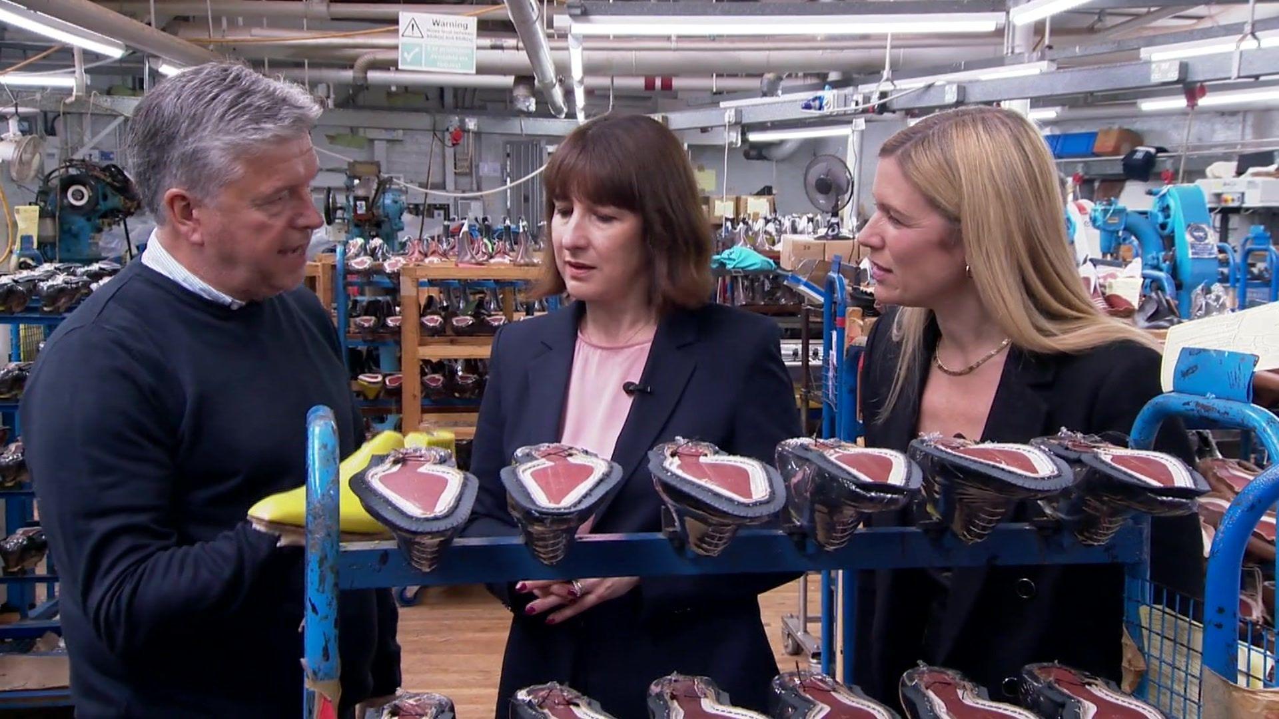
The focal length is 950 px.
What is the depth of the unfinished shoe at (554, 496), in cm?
102.1
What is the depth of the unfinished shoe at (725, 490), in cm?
102.4
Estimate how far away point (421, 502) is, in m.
0.99
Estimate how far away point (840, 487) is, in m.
1.04
